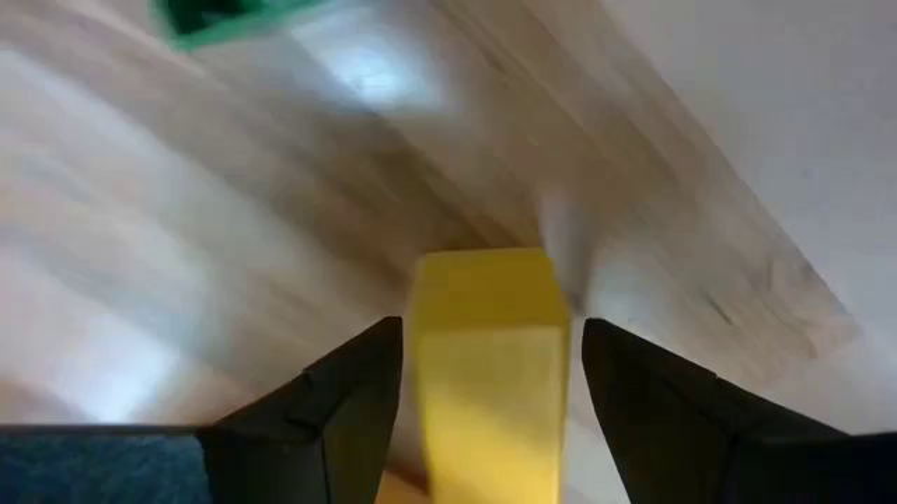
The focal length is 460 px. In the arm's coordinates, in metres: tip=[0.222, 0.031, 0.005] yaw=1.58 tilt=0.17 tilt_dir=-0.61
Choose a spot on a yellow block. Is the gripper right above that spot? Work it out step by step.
Yellow block: pixel (488, 356)
Going straight down, the gripper lands at: (494, 334)
Offset right in the picture ~ -0.002 m
Offset up in the picture ~ 0.008 m, ignoring height (the point only appears below the landing spot because of the viewpoint)
Picture right, in the arm's axes = (cos(yaw), sin(yaw)) = (cos(1.58), sin(1.58)) = (-0.009, 1.000)
Picture up, in the arm's axes = (-sin(yaw), cos(yaw)) = (-1.000, -0.009)
Move = offset right * picture right + offset up * picture up = -0.002 * (-0.009, 1.000) + 0.008 * (-1.000, -0.009) = (-0.008, -0.002) m
New position = tip + move = (0.222, 0.031) + (-0.008, -0.002) = (0.214, 0.029) m
Distance to move = sqrt((-0.008)**2 + (-0.002)**2) = 0.008 m
Lined up (within 0.02 m)? 0.008 < 0.02, so yes
